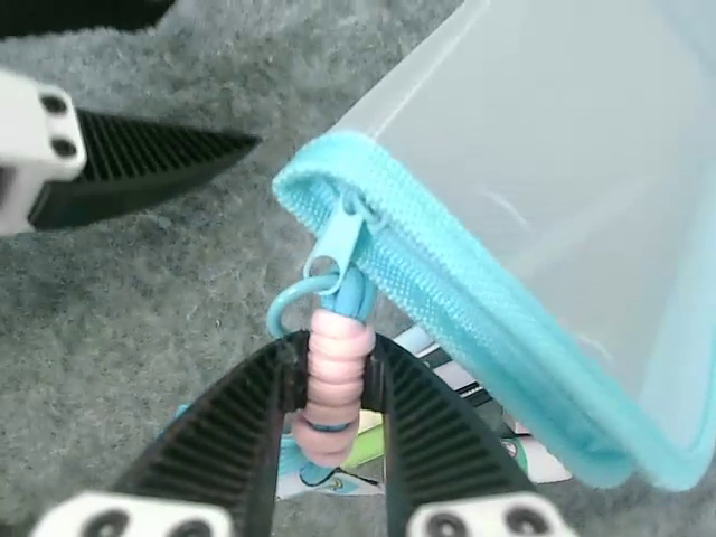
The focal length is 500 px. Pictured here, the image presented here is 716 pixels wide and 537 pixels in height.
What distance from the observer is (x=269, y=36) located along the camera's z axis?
0.21 metres

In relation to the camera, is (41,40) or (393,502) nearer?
(393,502)

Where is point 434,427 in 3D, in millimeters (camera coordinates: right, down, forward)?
(12, 30, 94)

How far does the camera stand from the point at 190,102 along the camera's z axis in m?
0.21

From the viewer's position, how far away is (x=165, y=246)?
0.21 m

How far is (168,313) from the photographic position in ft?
0.69

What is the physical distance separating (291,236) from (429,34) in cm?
10.3

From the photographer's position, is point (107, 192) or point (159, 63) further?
point (159, 63)

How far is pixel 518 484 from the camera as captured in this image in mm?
81

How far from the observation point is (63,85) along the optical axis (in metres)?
0.20

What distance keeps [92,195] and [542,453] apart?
7.81 inches

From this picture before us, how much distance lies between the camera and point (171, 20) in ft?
0.66

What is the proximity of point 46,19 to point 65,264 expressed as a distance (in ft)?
0.34

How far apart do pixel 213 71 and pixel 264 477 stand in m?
0.17

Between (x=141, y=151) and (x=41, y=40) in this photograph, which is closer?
(x=141, y=151)

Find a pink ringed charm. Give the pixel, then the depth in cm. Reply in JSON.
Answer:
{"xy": [332, 386], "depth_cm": 11.6}

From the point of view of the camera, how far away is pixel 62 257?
205 millimetres

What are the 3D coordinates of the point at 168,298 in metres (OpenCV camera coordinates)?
(-0.084, 0.012, 0.211)
